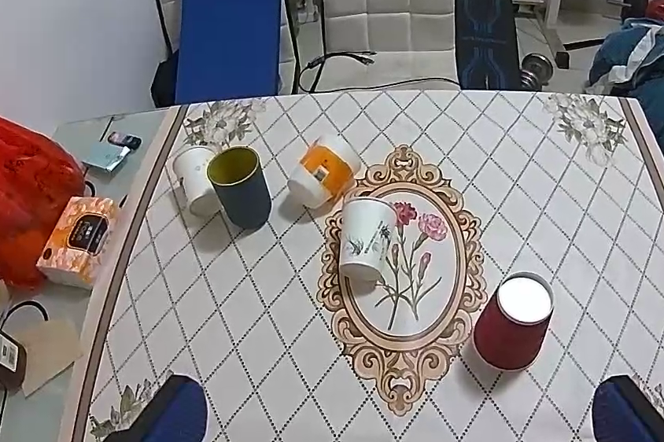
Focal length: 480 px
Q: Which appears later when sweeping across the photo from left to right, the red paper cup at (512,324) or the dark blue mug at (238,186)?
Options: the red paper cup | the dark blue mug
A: the red paper cup
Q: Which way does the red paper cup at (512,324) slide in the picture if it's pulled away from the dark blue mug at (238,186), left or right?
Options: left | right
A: right
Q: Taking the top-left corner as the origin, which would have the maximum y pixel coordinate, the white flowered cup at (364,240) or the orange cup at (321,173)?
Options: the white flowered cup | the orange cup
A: the white flowered cup
